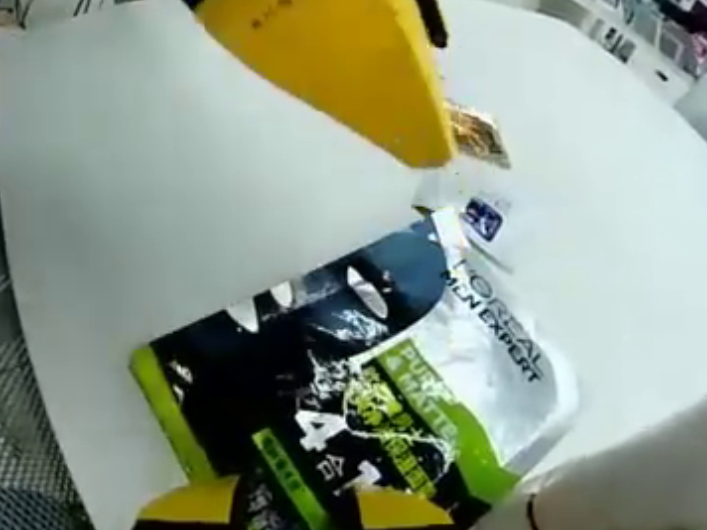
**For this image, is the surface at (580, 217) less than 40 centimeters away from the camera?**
yes

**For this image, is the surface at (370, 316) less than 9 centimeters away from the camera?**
no

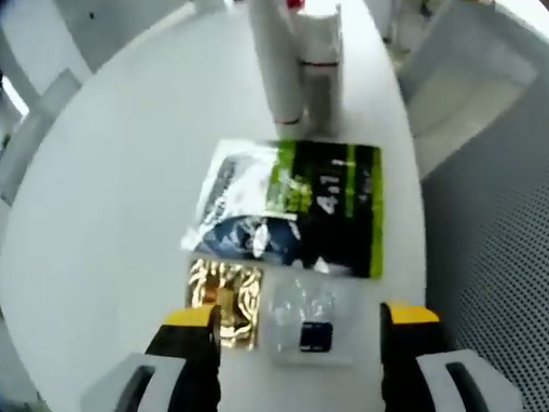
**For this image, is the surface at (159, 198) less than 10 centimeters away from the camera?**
no

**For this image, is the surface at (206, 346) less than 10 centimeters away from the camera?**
yes

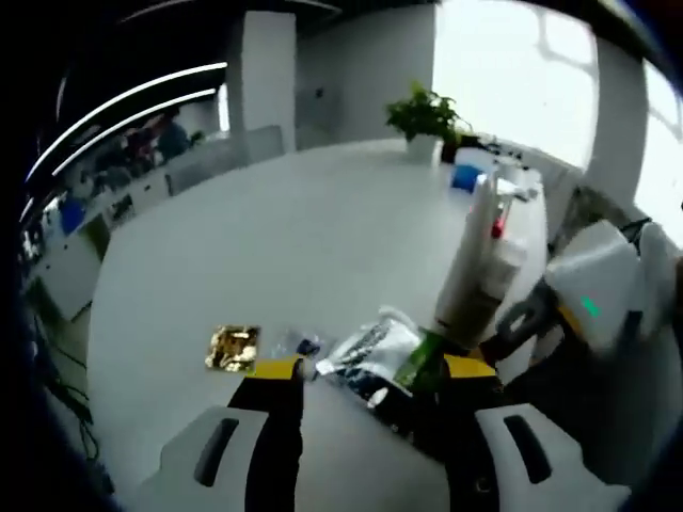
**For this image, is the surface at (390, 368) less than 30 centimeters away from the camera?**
yes

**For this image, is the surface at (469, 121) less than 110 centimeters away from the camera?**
no

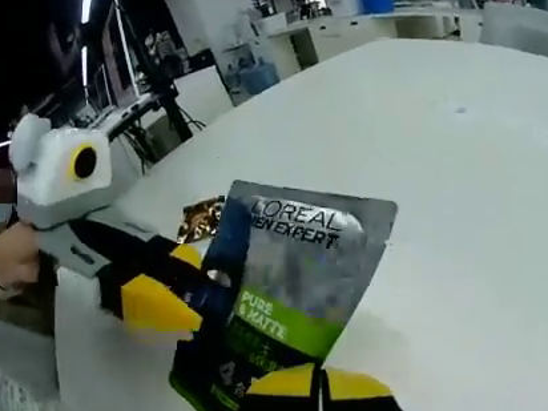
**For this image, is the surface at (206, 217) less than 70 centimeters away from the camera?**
yes

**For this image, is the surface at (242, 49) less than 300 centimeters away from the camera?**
no

